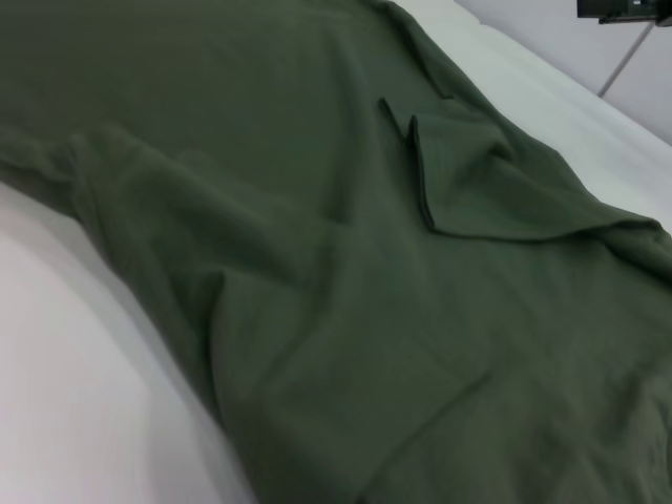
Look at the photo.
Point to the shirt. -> (315, 314)
